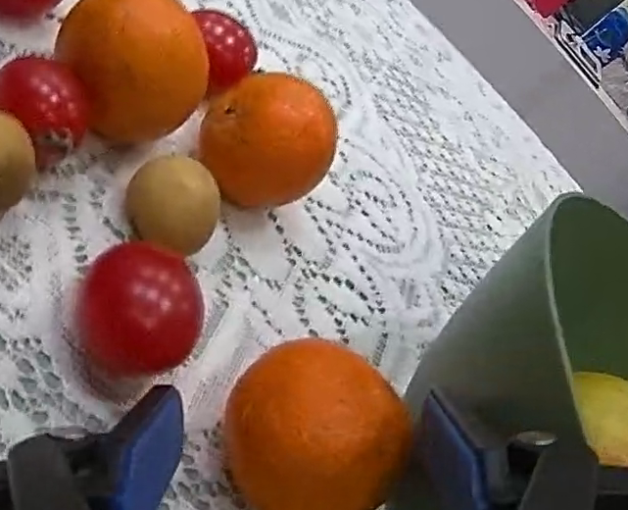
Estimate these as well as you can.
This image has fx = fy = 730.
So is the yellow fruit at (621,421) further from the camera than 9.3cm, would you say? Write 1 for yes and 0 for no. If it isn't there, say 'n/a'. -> 1
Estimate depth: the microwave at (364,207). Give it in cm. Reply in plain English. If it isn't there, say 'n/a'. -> n/a
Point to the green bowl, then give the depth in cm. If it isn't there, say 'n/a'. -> (511,331), 15.7cm
